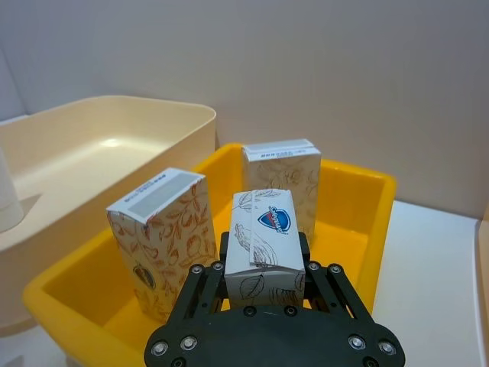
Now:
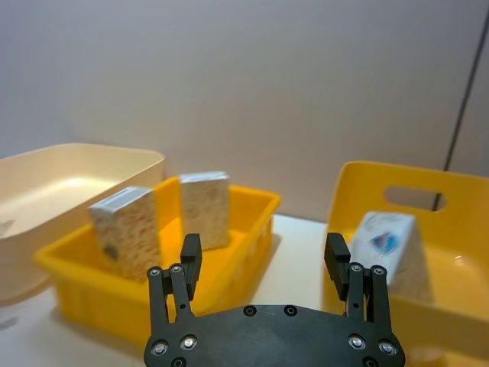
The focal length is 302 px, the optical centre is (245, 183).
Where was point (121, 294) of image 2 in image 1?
out of view
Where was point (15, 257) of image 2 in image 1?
[11, 277]
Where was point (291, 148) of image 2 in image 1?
[406, 100]
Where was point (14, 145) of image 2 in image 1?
[49, 98]
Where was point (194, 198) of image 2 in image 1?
[267, 183]
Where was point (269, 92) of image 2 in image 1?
[380, 9]
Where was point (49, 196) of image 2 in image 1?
[83, 161]
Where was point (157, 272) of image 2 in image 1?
on the gripper
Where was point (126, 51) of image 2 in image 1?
out of view
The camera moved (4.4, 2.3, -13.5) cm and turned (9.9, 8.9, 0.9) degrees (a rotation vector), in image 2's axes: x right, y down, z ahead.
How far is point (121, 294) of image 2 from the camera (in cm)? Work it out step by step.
Same point in image 1: out of view, so can't triangulate
Depth ~ 22.8 cm
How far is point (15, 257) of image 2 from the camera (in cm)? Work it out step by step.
Same point in image 1: (11, 277)
Lens distortion: small
With the camera's turn undone = (11, 277) rotated by (-9.9, -8.9, -0.9) degrees = (-98, 365)
Shift in x = -98 - 15 = -113 px
Pixels from centre = -98 - 245 = -343 px
Depth = (focal length * move right - pixels from centre * move ahead) / shift = (302 * 4.4 - (-343) * (-13.5)) / (-113) = (1328.8 - 4630.5) / (-113) = -3301.7 / (-113) = 29.2 cm
